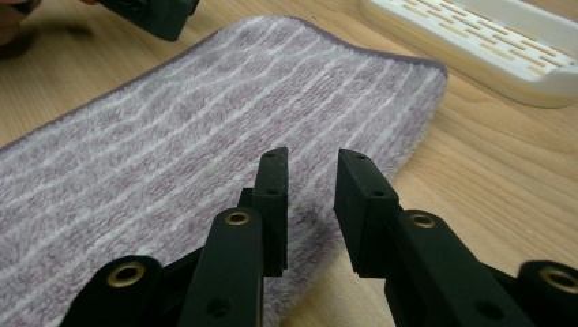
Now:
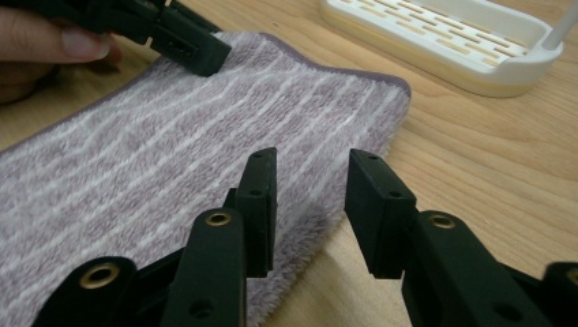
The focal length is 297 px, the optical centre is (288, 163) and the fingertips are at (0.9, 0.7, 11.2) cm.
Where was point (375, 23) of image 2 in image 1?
[417, 23]
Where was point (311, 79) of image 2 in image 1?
[353, 64]
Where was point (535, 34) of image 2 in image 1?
out of view
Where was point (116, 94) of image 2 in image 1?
[164, 66]
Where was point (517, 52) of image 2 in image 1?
[564, 62]
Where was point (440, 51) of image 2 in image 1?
[484, 55]
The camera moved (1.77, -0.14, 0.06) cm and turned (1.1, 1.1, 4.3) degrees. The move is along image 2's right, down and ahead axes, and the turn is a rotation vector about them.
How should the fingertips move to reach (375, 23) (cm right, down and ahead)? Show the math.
Same point in image 1: (417, 23)
Lens distortion: small
Without the rotation = (417, 23) rotated by (-1.1, -1.1, -4.3) degrees = (399, 22)
Disparity in x = 399 - 375 = 24 px
Pixels from centre = 399 - 288 = 111 px
Depth = (focal length × move right - pixels from centre × move ahead) / disparity = (297 × 1.77 - 111 × 0.06) / 24 = (525.69 - 6.66) / 24 = 519.03 / 24 = 21.6 cm
Right of the camera = (x - centre x) × depth / focal length = (375 - 288) × 21.6 / 297 = 6.3 cm
Down from the camera = (y - centre y) × depth / focal length = (23 - 163) × 21.6 / 297 = -10.2 cm
Offset = (right, down, depth) - fingertips = (6.3, -10.2, 21.6) - (0.9, 0.7, 11.2) = (5.4, -10.9, 10.4) cm
If I closed now, would that point be between the fingertips? no
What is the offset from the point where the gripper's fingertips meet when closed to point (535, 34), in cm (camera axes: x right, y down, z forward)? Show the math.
Same point in image 1: out of view, so can't triangulate
Depth ≈ 18.9 cm
Right of the camera = (x - centre x) × depth / focal length = (535 - 288) × 18.9 / 297 = 15.7 cm
Down from the camera = (y - centre y) × depth / focal length = (34 - 163) × 18.9 / 297 = -8.2 cm
Offset = (right, down, depth) - fingertips = (15.7, -8.2, 18.9) - (0.9, 0.7, 11.2) = (14.8, -8.9, 7.7) cm
If I closed now, would that point be between the fingertips? no
